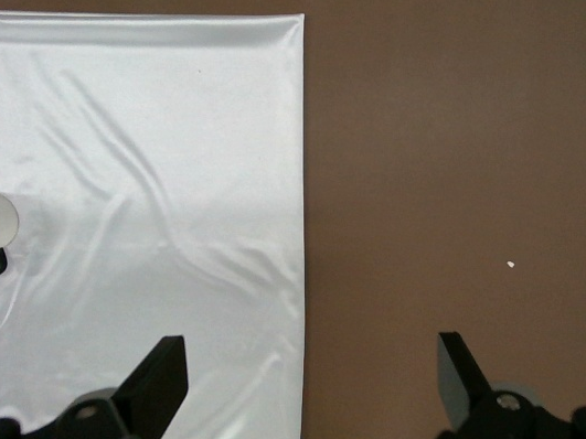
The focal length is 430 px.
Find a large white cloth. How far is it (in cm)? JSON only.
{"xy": [144, 134], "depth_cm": 61.1}
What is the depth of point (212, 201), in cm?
61.7
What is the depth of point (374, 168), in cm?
61.1
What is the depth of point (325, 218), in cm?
61.7
